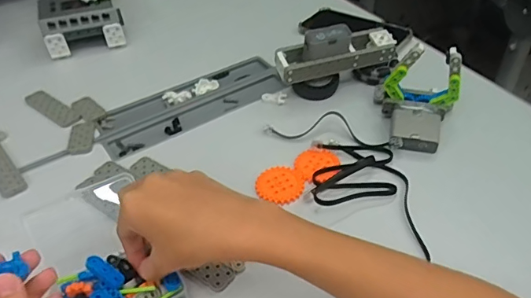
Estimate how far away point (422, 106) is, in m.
0.484
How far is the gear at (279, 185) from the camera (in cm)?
49.2
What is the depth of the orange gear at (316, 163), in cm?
50.5
